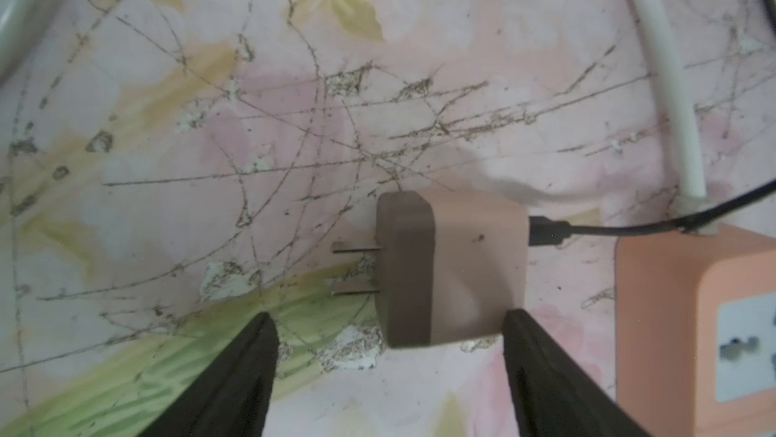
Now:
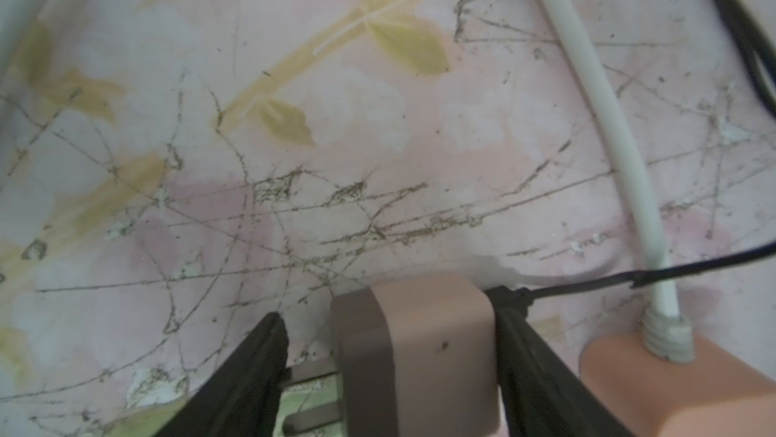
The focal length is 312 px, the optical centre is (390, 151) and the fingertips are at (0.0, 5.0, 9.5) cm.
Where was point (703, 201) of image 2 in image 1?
[722, 105]
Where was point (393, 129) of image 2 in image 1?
[458, 27]
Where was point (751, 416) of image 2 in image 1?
[769, 266]
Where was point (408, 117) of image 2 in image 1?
[472, 16]
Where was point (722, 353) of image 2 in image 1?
[739, 230]
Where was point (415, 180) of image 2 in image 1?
[477, 79]
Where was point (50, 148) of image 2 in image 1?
[114, 34]
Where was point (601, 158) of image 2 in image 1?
[640, 62]
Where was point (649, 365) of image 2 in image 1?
[681, 241]
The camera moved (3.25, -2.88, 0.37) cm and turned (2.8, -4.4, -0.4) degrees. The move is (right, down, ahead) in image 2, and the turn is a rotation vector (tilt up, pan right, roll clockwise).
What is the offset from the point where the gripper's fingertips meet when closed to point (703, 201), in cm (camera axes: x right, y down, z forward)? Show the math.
In image 1: (722, 105)
Lens distortion: small
Without the rotation = (722, 105) rotated by (-2.8, 4.4, 0.4) degrees = (776, 120)
Shift in y = 120 - 201 = -81 px
Pixels from centre = 120 - 151 = -31 px
Depth = (focal length · move down - pixels from centre · move ahead) / shift = (312 · (-2.88) - (-31) · 0.37) / (-81) = (-898.56 - (-11.47)) / (-81) = -887.09 / (-81) = 11.0 cm
Right of the camera = (x - centre x) · depth / focal length = (703 - 390) · 11.0 / 312 = 11.0 cm
Down from the camera = (y - centre y) · depth / focal length = (201 - 151) · 11.0 / 312 = 1.8 cm
Offset = (right, down, depth) - fingertips = (11.0, 1.8, 11.0) - (0.0, 5.0, 9.5) = (11.0, -3.2, 1.5) cm
If I closed now, would that point be between the fingertips? no
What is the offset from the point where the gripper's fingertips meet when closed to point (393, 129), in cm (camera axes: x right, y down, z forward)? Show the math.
In image 1: (458, 27)
Lens distortion: small
Without the rotation = (458, 27) rotated by (-2.8, 4.4, 0.4) degrees = (483, 43)
Shift in x = 483 - 393 = 90 px
Pixels from centre = 483 - 390 = 93 px
Depth = (focal length · move right - pixels from centre · move ahead) / shift = (312 · 3.25 - 93 · 0.37) / 90 = (1014 - 34.41) / 90 = 979.59 / 90 = 10.9 cm
Right of the camera = (x - centre x) · depth / focal length = (393 - 390) · 10.9 / 312 = 0.1 cm
Down from the camera = (y - centre y) · depth / focal length = (129 - 151) · 10.9 / 312 = -0.8 cm
Offset = (right, down, depth) - fingertips = (0.1, -0.8, 10.9) - (0.0, 5.0, 9.5) = (0.1, -5.8, 1.4) cm
If I closed now, would that point be between the fingertips? no
